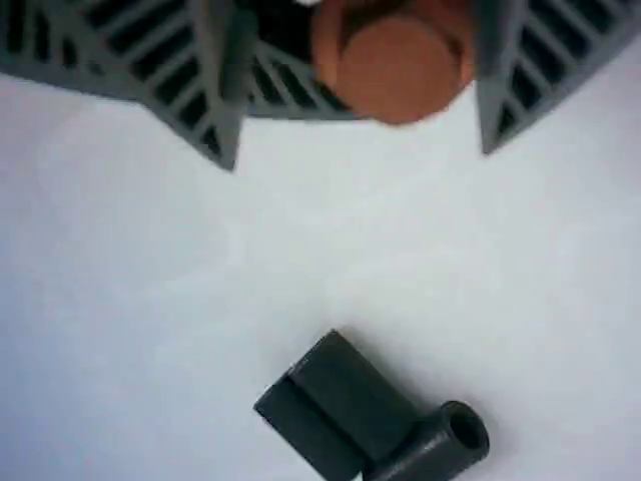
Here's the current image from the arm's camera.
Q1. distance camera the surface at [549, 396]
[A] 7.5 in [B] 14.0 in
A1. A

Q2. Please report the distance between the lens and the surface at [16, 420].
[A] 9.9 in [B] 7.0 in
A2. B

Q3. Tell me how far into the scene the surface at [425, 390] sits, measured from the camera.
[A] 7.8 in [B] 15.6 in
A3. A

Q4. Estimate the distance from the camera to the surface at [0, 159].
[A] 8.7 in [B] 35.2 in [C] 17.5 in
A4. A

